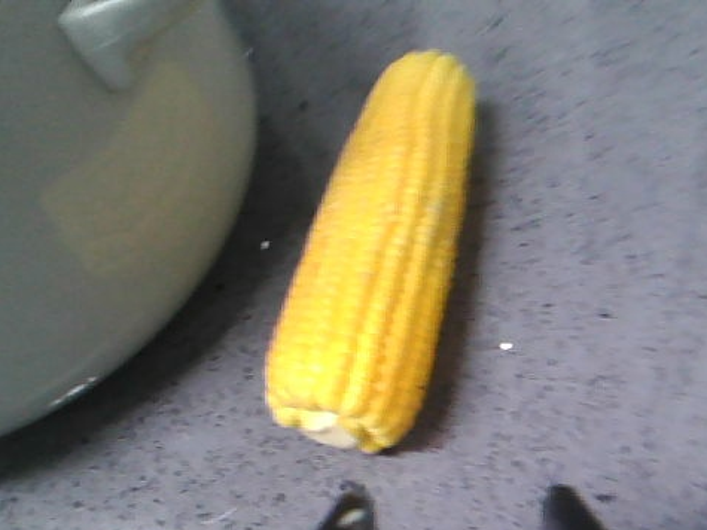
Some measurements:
1. is the corn thinner than 2 centimetres across
Answer yes or no.
no
